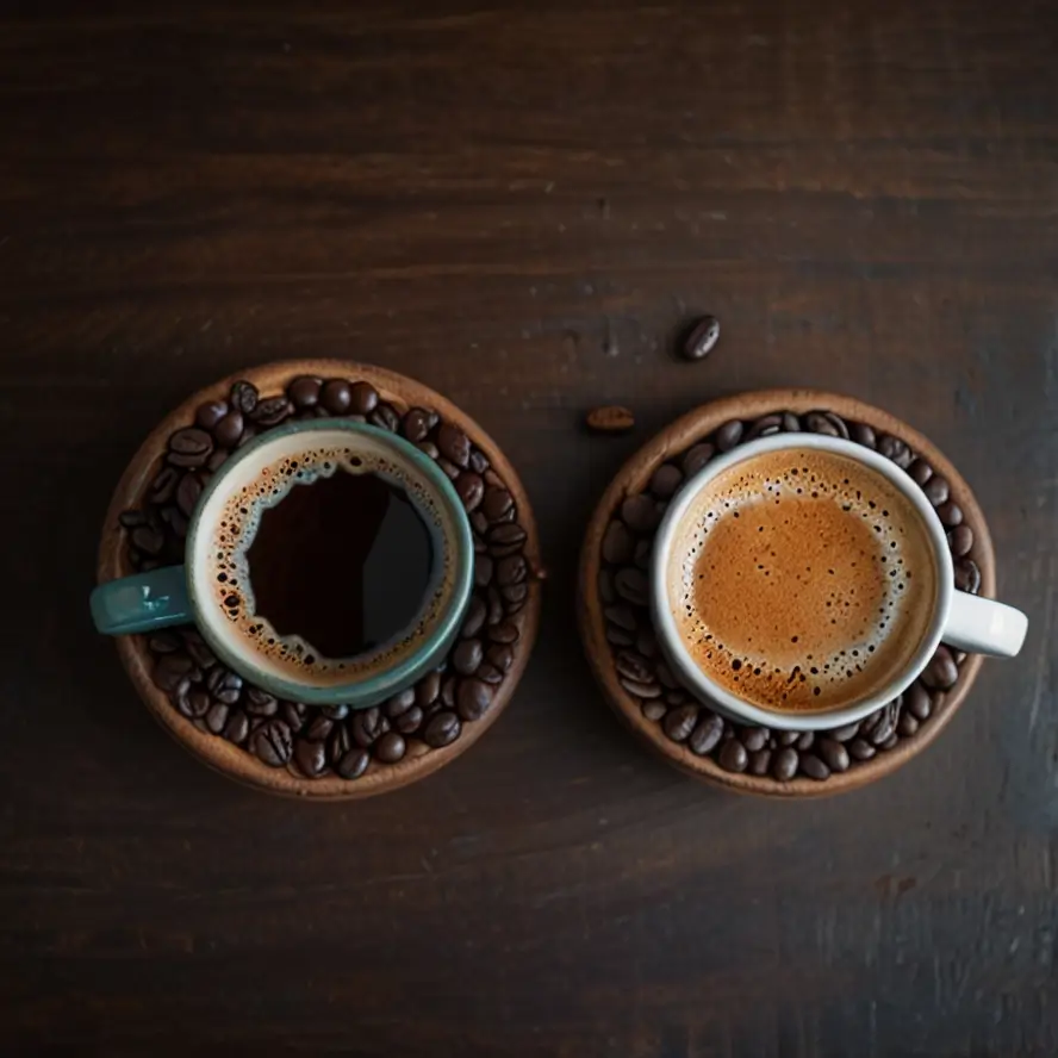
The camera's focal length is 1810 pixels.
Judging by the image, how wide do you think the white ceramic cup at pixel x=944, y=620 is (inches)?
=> Approx. 4.1 inches.
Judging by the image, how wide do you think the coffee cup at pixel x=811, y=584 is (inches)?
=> Approx. 4.2 inches.
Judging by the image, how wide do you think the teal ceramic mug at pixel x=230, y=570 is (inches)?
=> Approx. 4.2 inches.
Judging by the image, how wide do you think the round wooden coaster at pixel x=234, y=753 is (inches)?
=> Approx. 5.1 inches.
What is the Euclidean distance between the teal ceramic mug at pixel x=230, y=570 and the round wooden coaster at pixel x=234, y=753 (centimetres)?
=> Approx. 5.6 centimetres.
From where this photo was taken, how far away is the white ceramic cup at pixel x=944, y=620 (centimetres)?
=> Approx. 49.5 centimetres.
